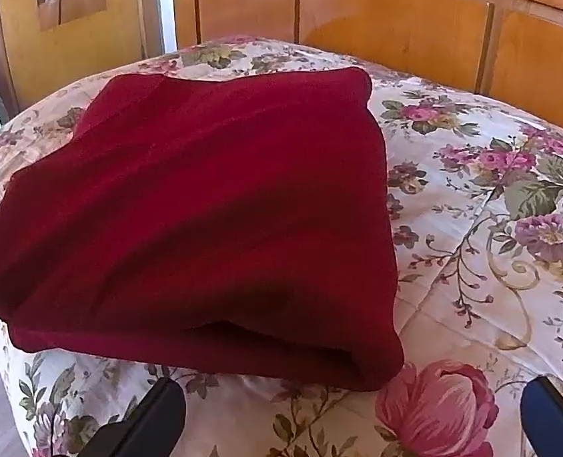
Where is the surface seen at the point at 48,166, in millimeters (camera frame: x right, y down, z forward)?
(-123, -35, 189)

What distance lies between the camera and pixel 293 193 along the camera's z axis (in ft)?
0.59

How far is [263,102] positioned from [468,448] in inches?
8.67

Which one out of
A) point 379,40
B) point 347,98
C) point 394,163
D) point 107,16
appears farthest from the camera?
point 107,16

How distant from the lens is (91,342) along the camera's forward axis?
0.16m

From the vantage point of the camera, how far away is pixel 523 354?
0.17 m

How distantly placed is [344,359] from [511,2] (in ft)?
1.74

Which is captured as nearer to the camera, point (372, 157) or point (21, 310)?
point (21, 310)

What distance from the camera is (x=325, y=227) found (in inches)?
6.77

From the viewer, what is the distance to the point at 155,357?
159 mm

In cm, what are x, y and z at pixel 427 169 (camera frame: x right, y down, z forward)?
(11.6, -4.9, 31.3)

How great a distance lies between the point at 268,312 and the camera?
0.14m

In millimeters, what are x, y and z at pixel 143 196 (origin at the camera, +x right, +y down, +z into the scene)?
(-63, -15, 179)

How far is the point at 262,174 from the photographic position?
0.613ft

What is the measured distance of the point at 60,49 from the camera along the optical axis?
1770 mm

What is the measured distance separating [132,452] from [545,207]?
317 millimetres

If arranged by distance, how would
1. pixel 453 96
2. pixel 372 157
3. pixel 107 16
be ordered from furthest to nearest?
pixel 107 16 > pixel 453 96 > pixel 372 157

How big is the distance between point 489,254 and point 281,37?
69.2 cm

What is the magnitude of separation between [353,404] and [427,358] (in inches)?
1.75

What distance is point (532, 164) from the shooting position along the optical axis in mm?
317

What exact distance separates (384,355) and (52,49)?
2.25 meters

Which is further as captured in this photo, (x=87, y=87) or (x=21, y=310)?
(x=87, y=87)
